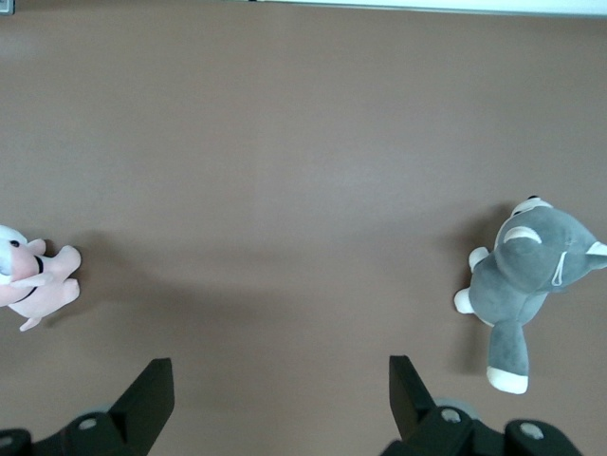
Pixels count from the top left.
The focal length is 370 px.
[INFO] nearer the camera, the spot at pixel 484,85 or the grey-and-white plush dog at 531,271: the grey-and-white plush dog at 531,271
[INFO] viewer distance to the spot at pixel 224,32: 59.7 cm
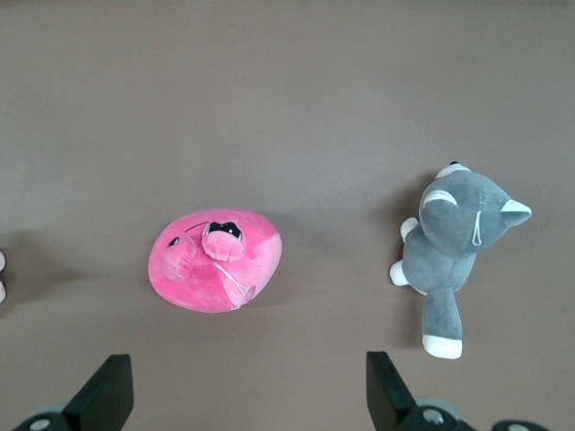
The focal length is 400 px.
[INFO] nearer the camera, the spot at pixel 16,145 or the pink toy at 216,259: the pink toy at 216,259
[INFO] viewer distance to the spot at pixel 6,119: 62.9 cm
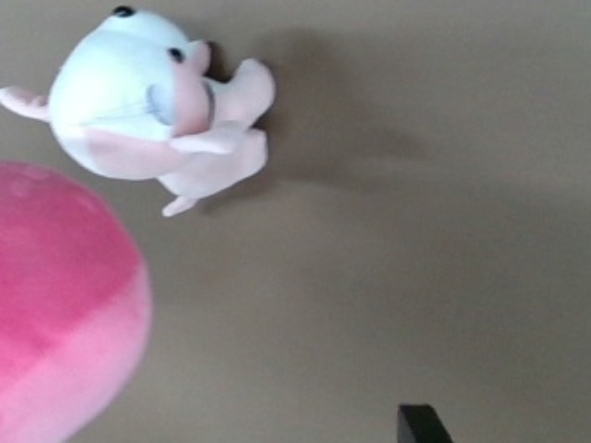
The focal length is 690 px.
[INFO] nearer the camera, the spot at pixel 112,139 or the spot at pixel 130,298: the spot at pixel 130,298
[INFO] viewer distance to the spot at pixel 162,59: 41.6 cm
